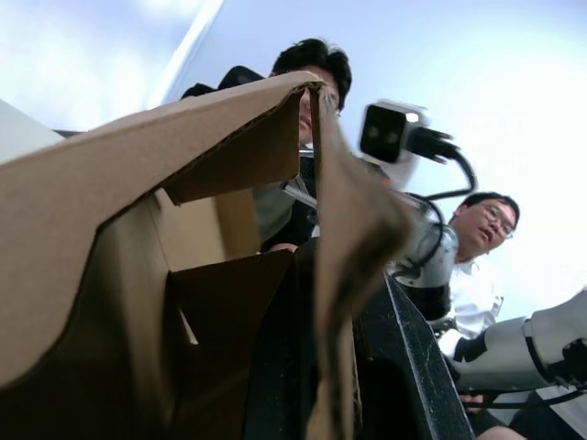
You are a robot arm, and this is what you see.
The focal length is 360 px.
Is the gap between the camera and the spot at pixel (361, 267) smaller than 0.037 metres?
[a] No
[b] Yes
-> a
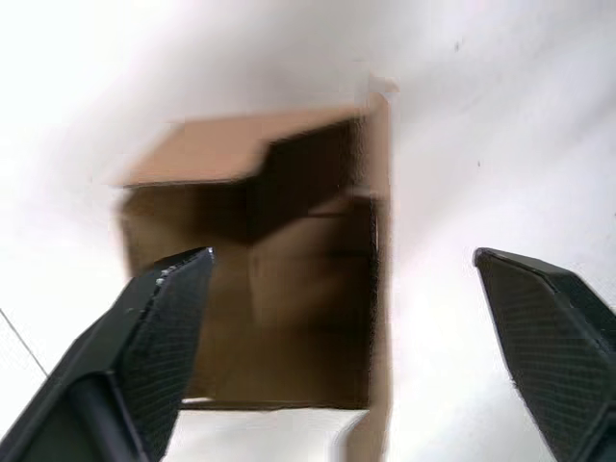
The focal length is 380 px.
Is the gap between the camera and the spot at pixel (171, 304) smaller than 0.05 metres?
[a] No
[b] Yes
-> a
